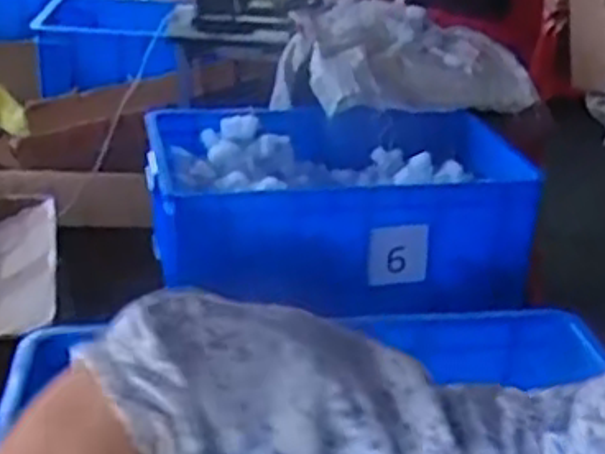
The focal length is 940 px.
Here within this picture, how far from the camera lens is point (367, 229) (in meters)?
1.457

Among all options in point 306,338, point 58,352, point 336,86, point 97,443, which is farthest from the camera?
point 336,86

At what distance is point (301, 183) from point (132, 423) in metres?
1.420

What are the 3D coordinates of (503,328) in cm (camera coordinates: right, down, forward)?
(23.1, 11.6, 106.6)

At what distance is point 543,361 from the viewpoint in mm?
1069

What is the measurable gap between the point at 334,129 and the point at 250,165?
0.211 metres

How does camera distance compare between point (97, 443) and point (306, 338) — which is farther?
point (306, 338)

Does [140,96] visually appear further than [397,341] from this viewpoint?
Yes

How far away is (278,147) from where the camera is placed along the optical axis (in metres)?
1.678

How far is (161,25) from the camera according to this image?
212.1 centimetres

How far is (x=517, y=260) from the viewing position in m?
1.603

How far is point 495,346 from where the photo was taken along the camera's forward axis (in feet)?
3.495

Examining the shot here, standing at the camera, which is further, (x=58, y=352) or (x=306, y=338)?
(x=58, y=352)

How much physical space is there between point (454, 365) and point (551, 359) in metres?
0.118

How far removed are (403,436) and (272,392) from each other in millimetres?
55

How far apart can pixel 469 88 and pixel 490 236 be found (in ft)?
1.536

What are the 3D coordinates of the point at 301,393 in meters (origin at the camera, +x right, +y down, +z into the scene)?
(0.000, 0.058, 0.330)

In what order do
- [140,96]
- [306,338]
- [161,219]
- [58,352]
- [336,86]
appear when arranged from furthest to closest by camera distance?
[140,96]
[336,86]
[161,219]
[58,352]
[306,338]

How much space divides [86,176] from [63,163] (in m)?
0.053

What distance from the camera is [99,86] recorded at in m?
2.112

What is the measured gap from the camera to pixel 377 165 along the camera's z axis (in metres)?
1.766

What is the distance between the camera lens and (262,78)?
2.021 metres

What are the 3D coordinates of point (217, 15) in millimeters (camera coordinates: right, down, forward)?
(-173, -433, 1943)
